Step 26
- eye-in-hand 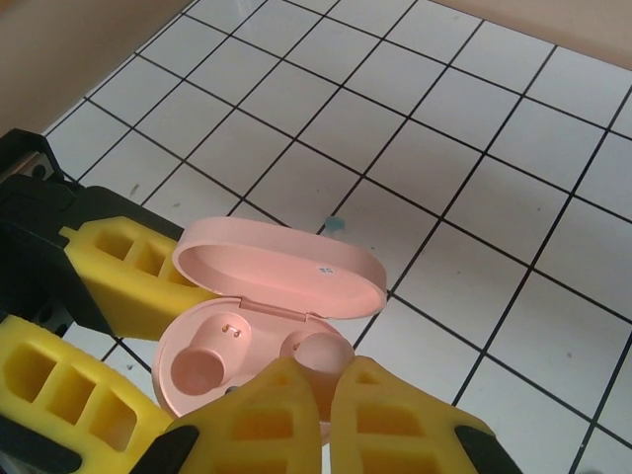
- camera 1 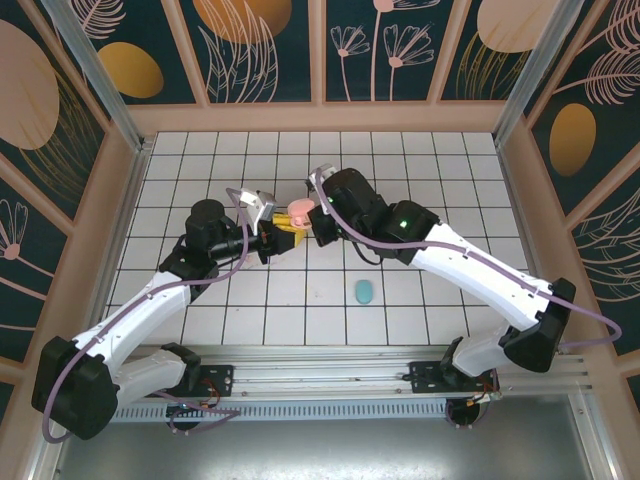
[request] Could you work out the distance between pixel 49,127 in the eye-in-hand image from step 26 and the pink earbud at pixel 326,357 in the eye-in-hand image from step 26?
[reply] It comes to 61.1 cm.
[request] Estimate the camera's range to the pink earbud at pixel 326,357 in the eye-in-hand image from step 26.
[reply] That's 8.6 cm.
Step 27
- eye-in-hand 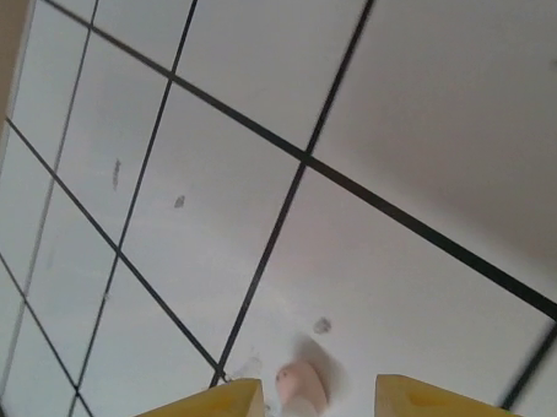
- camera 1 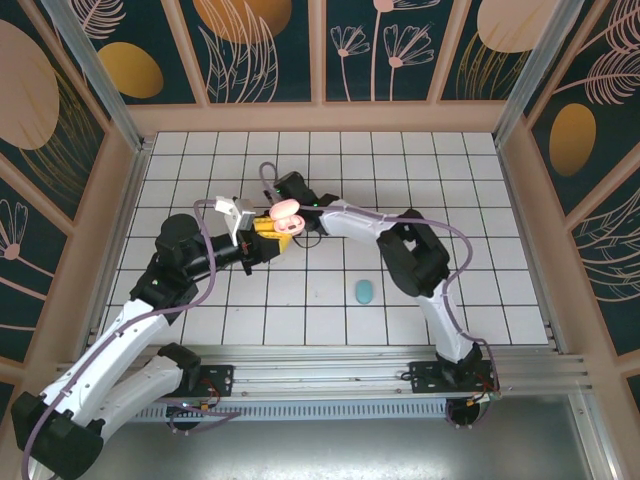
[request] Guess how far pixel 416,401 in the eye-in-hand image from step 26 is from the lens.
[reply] 7.0 cm or so.
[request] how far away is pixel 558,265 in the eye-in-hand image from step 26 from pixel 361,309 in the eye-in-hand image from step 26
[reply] Close to 35.2 cm.
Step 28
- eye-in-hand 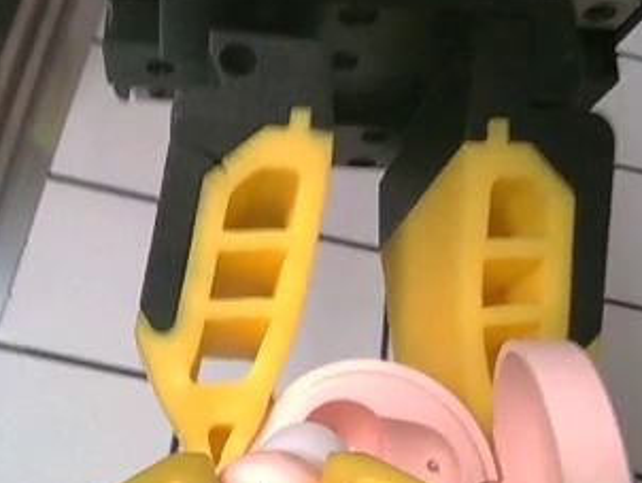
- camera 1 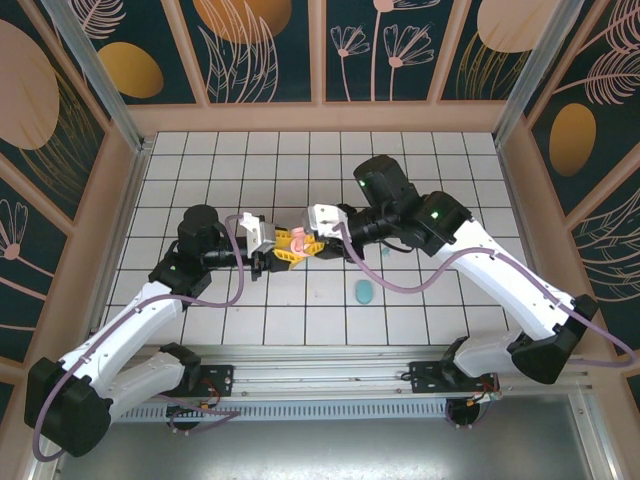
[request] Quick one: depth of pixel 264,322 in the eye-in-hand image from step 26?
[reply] Roughly 11.7 cm from the viewpoint.
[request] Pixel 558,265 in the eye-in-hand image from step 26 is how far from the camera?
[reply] Maybe 38.3 cm.
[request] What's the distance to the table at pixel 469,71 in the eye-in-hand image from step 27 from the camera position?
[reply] Depth: 13.8 cm.
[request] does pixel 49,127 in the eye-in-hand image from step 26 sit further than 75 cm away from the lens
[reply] No.
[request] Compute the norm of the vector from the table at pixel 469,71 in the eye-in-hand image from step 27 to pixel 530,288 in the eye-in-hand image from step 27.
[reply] approx 6.4 cm
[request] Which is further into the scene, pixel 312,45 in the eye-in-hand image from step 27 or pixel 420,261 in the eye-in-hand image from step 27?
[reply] Farther: pixel 312,45 in the eye-in-hand image from step 27
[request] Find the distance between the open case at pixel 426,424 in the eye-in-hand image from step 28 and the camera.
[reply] It's roughly 13.4 cm from the lens.
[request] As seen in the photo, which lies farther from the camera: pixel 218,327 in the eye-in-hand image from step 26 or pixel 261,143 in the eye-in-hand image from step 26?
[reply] I think pixel 261,143 in the eye-in-hand image from step 26.
